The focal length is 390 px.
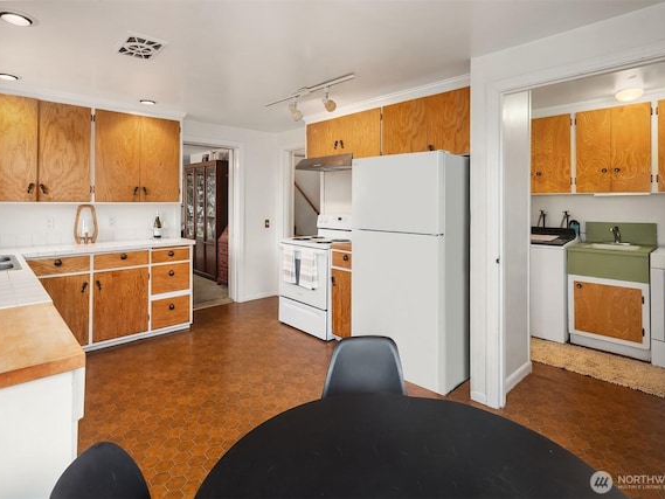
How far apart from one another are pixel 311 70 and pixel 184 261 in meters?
2.32

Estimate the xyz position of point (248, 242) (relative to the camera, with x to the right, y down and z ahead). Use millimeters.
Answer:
(-1171, -96, 5408)

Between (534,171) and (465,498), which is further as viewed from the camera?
(534,171)

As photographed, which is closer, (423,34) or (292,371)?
(423,34)

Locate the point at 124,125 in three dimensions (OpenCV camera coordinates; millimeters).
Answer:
(-2114, -1257, 3929)

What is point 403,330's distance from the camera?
9.65ft

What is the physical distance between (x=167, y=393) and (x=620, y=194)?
14.4 ft

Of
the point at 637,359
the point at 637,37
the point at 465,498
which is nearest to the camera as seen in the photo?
the point at 465,498

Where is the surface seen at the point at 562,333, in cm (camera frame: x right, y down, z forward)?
(223, 82, 386)

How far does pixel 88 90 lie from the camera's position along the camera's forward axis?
3.49 meters

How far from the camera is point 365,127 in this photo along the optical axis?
3919 mm

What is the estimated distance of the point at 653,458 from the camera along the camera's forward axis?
211 cm

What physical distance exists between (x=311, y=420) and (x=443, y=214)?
1.90m

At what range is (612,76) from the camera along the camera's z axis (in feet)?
10.4

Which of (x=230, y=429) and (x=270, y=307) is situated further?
(x=270, y=307)

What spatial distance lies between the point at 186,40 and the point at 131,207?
2.43 metres

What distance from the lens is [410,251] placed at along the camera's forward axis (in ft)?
9.41

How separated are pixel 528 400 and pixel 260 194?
160 inches

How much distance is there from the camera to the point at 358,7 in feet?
6.84

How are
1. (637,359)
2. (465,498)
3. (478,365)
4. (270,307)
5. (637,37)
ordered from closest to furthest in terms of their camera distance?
(465,498), (637,37), (478,365), (637,359), (270,307)

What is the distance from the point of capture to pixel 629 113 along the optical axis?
365cm

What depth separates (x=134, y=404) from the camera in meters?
2.61

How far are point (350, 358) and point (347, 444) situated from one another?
22.8 inches
